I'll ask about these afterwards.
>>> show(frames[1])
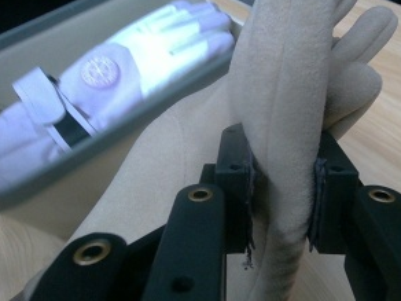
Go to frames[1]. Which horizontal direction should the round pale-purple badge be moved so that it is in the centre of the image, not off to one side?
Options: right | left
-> right
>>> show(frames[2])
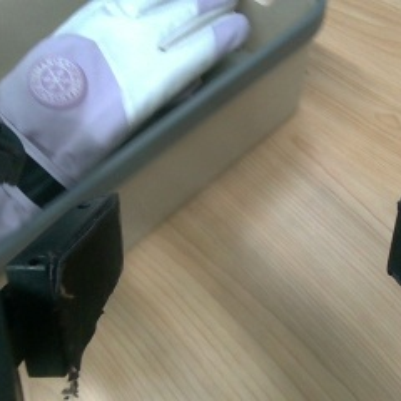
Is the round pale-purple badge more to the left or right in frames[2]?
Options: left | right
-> left
